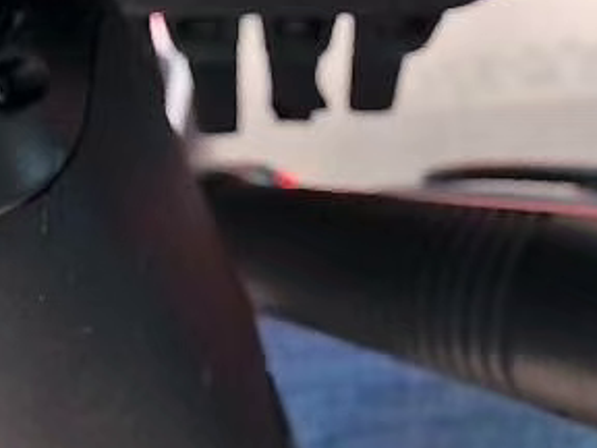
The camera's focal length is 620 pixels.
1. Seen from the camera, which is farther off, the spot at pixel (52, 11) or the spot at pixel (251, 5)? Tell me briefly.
The spot at pixel (251, 5) is further away.
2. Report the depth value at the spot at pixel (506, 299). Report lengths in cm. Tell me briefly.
11.6 cm.
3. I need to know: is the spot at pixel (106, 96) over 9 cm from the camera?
No
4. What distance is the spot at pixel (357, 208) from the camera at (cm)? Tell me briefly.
15.0 cm from the camera.
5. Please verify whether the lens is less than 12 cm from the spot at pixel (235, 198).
No
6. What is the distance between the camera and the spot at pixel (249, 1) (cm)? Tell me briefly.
That's 7.9 cm.
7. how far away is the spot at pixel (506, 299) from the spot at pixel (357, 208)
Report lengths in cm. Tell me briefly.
Looks like 4.4 cm.
